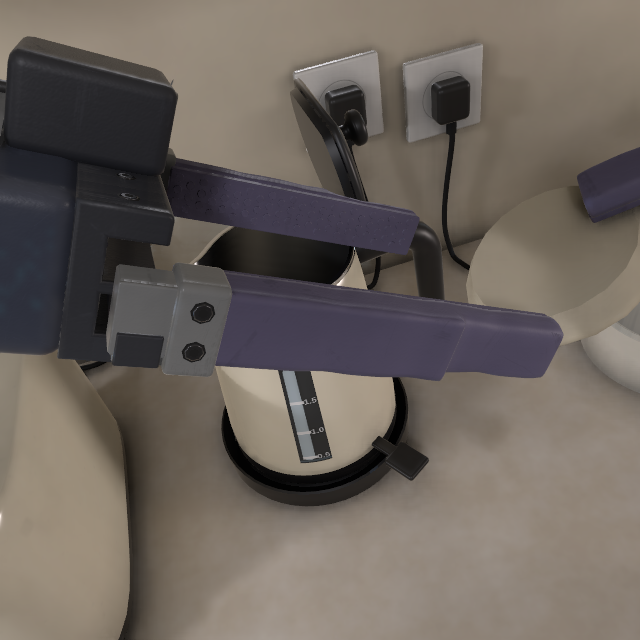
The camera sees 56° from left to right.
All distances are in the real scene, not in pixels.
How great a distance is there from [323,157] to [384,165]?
11.34 inches

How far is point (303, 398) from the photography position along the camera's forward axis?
1.501ft

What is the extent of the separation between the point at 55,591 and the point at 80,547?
0.113 feet

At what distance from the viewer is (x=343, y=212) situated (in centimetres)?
23.0

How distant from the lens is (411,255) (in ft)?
2.487

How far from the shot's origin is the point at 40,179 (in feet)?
0.398

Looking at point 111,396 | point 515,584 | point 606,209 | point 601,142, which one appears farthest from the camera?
point 601,142

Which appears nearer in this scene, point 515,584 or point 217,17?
point 515,584

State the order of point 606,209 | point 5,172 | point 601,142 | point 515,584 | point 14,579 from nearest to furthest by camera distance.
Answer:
1. point 5,172
2. point 606,209
3. point 14,579
4. point 515,584
5. point 601,142

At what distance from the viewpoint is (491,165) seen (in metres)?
0.704

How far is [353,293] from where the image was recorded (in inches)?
5.68

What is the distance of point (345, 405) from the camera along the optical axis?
0.477 metres

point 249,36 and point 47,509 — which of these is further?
point 249,36

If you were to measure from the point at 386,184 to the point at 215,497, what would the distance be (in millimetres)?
381

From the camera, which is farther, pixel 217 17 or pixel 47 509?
pixel 217 17

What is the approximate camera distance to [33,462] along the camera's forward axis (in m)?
0.390

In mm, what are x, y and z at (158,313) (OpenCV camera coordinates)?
(-33, -1, 123)

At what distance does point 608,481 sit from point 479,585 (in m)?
0.145

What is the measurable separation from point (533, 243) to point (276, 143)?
43.2cm

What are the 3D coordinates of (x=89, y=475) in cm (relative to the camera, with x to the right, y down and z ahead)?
(-18.1, 12.2, 47.3)

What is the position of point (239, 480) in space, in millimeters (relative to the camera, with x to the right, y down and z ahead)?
(-75, 149, 560)

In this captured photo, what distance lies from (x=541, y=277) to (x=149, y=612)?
16.86 inches

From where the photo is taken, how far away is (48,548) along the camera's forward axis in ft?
1.254
